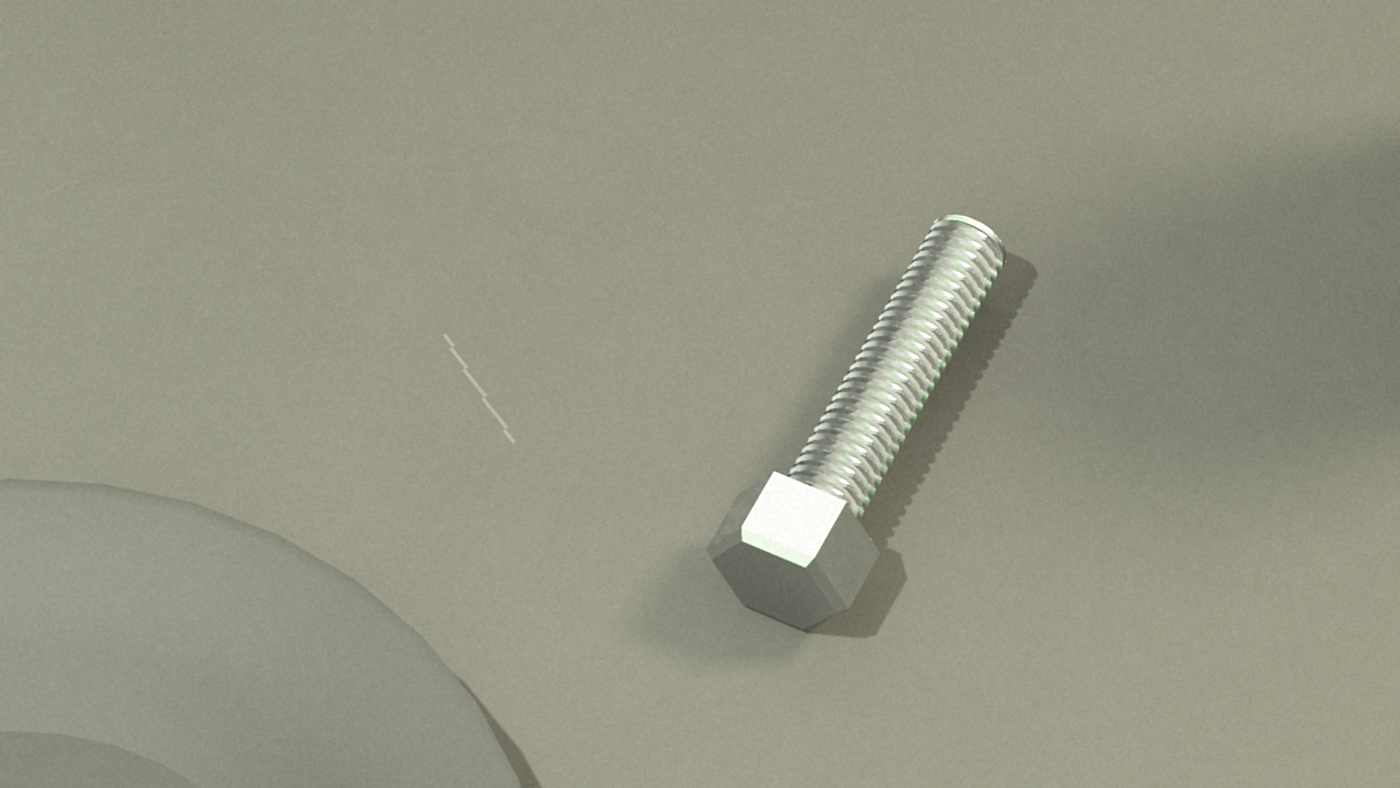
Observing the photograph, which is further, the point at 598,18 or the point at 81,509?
the point at 598,18

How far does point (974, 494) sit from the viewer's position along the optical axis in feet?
3.109

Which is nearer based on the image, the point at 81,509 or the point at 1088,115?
the point at 81,509

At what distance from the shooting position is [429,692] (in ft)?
2.951

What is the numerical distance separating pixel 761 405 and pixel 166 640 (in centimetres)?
12.3

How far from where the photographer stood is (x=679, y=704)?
3.027ft

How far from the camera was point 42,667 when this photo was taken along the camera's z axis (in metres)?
0.917

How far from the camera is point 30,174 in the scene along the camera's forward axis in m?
0.989

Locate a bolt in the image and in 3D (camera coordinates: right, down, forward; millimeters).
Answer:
[816, 509], at (21, 21, 916)

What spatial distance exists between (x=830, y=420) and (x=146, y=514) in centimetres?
12.6

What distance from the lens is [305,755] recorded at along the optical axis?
905mm

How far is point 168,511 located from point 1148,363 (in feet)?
0.619

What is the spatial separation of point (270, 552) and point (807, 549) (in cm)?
9.7

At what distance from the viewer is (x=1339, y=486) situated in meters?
0.948

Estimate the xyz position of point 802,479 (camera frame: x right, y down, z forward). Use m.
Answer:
(0.019, 0.016, 0.929)

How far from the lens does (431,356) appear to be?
965mm

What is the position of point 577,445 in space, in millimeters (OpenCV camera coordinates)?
(-23, 10, 954)
